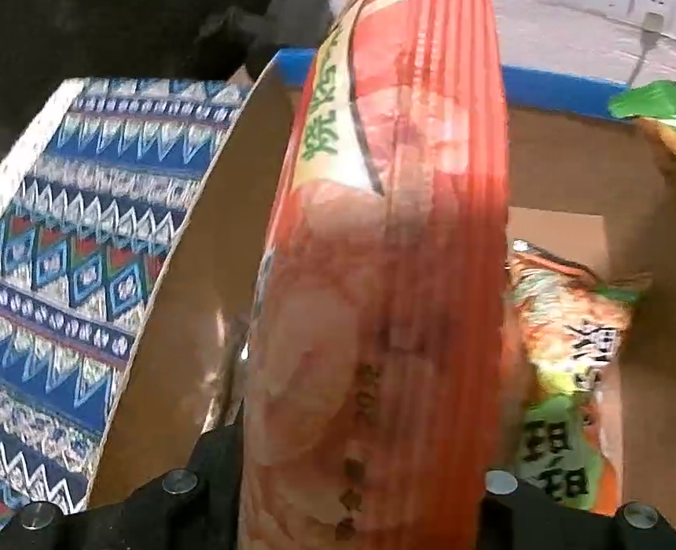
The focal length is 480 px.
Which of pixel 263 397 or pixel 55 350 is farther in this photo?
pixel 55 350

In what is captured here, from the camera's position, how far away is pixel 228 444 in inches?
3.81

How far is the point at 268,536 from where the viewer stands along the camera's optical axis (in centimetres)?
6.5

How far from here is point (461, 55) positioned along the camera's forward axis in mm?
71

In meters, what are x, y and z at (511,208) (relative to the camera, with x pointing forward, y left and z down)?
(0.315, -0.119, -0.045)

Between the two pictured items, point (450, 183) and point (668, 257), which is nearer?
point (450, 183)

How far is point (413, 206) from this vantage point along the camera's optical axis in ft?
0.21

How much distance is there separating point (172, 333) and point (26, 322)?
0.20m

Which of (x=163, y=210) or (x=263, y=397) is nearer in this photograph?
(x=263, y=397)

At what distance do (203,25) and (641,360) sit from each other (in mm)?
741

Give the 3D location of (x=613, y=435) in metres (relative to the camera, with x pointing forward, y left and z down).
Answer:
(0.225, -0.152, 0.089)

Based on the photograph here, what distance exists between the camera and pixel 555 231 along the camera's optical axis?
302 millimetres

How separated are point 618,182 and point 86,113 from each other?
1.461ft

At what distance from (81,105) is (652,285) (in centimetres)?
48.2

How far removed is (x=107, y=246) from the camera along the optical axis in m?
0.33

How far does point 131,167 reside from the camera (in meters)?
0.36

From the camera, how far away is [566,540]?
0.07 metres

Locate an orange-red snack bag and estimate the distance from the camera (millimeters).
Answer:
(386,248), 65 millimeters
